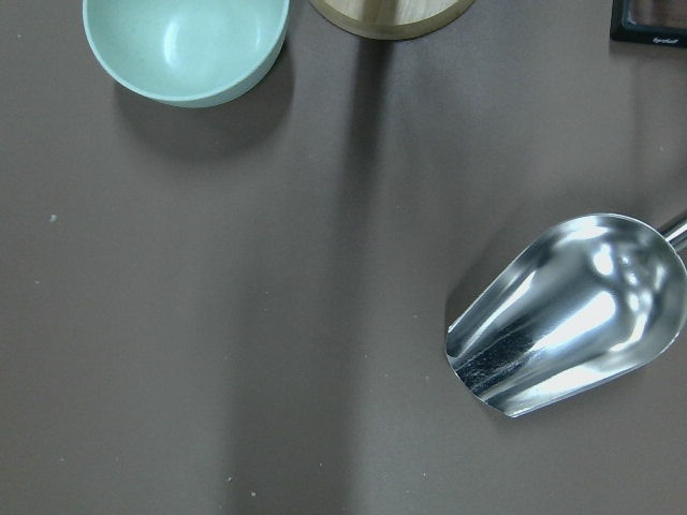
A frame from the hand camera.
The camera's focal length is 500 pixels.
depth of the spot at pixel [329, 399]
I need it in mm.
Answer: 341 millimetres.
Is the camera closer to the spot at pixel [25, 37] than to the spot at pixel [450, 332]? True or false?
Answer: False.
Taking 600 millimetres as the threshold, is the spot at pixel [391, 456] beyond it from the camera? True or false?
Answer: False.
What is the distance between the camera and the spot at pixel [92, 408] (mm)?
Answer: 353 millimetres.
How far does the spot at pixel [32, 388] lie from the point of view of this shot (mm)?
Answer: 358 millimetres.
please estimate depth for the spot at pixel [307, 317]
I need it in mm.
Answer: 346 millimetres.
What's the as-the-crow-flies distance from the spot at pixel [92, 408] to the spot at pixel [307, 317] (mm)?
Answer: 167 millimetres.
